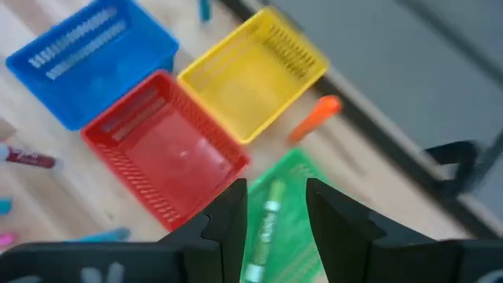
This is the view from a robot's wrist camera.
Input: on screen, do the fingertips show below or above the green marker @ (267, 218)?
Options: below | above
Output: above
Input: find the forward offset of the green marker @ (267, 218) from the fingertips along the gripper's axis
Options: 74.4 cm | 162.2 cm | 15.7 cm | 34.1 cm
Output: 15.7 cm
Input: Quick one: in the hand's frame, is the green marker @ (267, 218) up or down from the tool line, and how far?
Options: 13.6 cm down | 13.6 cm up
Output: 13.6 cm down
